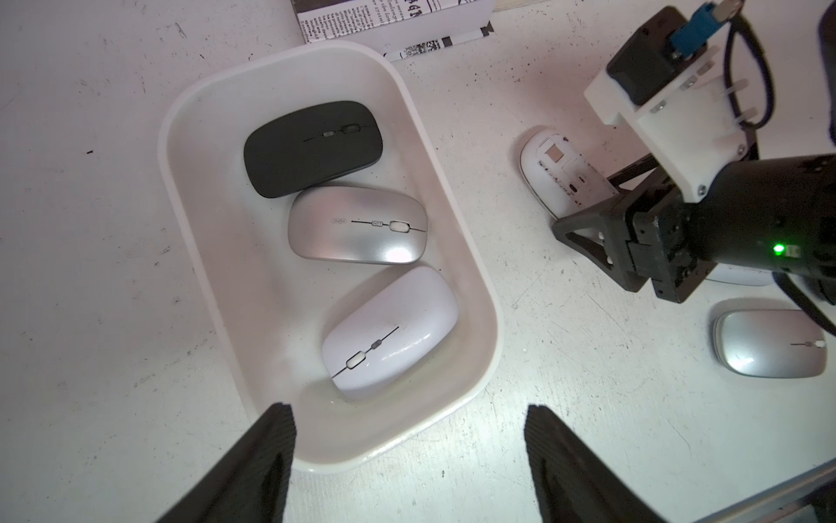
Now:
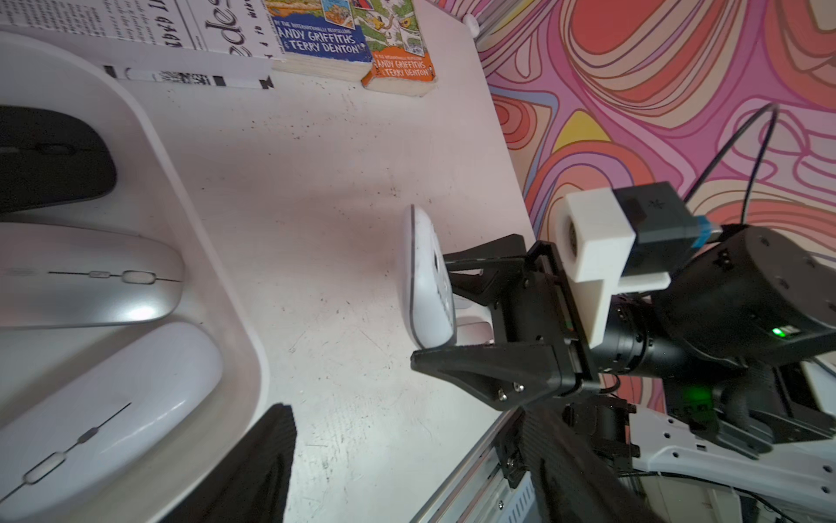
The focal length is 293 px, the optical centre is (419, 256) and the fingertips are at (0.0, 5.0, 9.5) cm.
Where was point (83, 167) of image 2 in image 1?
[365, 140]
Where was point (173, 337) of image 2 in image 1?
[421, 279]
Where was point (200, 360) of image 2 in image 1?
[441, 301]
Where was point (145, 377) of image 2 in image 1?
[405, 308]
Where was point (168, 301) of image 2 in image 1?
[418, 248]
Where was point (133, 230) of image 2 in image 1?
[394, 189]
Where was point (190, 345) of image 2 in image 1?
[433, 287]
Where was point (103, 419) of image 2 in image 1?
[383, 335]
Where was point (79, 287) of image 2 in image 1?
[367, 233]
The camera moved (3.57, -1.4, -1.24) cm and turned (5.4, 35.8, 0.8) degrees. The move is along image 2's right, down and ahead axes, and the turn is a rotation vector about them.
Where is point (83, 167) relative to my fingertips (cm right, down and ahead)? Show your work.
Same point in image 1: (365, 140)
Lens distortion: small
With the camera's turn undone = (365, 140) rotated by (-5.4, -35.8, -0.8) degrees = (119, 134)
Shift in x = 119 - 83 = 36 px
Pixels from centre = 119 - 419 = -300 px
Depth = (focal length * move right - pixels from centre * move ahead) / shift = (293 * 3.57 - (-300) * (-1.24)) / 36 = (1046.01 - 372) / 36 = 674.01 / 36 = 18.7 cm
Right of the camera ≈ -21.5 cm
Down from the camera ≈ -5.4 cm
Offset = (right, down, depth) - fingertips = (-21.5, -5.4, 18.7) - (0.0, 5.0, 9.5) = (-21.5, -10.4, 9.2) cm
Between the fingers? no
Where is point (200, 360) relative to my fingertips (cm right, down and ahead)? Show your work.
Same point in image 1: (441, 301)
Lens distortion: small
With the camera's turn undone = (441, 301) rotated by (-5.4, -35.8, -0.8) degrees = (239, 342)
Shift in x = 239 - 200 = 39 px
Pixels from centre = 239 - 419 = -180 px
Depth = (focal length * move right - pixels from centre * move ahead) / shift = (293 * 3.57 - (-180) * (-1.24)) / 39 = (1046.01 - 223.2) / 39 = 822.81 / 39 = 21.1 cm
Right of the camera ≈ -15.8 cm
Down from the camera ≈ 7.0 cm
Offset = (right, down, depth) - fingertips = (-15.8, 7.0, 21.1) - (0.0, 5.0, 9.5) = (-15.8, 2.0, 11.6) cm
Between the fingers? no
